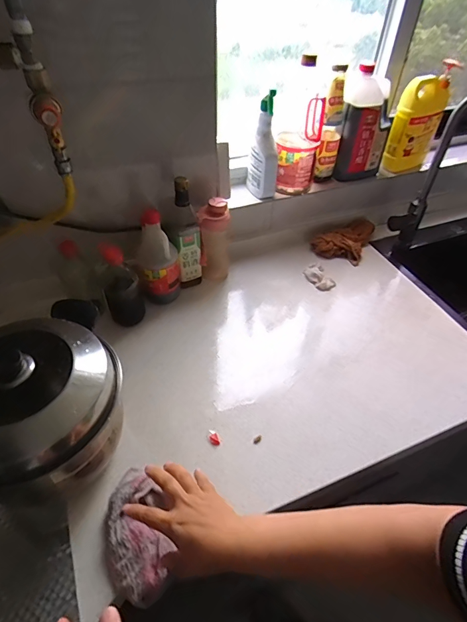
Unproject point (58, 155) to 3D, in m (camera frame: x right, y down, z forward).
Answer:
(-0.276, -0.245, 0.593)

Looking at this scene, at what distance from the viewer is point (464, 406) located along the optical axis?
717 mm

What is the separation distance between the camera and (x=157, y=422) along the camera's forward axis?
0.681 m

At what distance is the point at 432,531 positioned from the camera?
33.5 centimetres

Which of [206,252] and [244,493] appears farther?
[206,252]

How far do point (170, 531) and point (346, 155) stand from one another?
3.053 ft

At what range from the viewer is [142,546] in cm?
50.8

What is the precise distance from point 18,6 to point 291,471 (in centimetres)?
75.5

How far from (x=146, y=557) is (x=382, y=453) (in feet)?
1.329

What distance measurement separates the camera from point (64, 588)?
1.640 ft

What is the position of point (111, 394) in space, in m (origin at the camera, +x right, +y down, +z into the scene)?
(-0.173, 0.117, 0.531)

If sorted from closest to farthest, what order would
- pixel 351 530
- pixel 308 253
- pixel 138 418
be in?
pixel 351 530 → pixel 138 418 → pixel 308 253

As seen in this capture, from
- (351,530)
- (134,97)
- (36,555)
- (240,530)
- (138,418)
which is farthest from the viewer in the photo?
(134,97)

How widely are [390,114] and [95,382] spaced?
1080 mm

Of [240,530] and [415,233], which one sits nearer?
[240,530]

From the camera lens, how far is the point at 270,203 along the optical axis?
0.960 metres

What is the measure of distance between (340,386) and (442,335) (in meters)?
0.292

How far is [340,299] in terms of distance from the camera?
0.905 meters

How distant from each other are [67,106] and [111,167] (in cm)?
14.5

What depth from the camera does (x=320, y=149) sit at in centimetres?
94.4

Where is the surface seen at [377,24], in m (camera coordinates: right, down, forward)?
(0.377, -0.749, 0.984)

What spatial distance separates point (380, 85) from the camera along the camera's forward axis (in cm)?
89.6

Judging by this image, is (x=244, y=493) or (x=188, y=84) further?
(x=188, y=84)
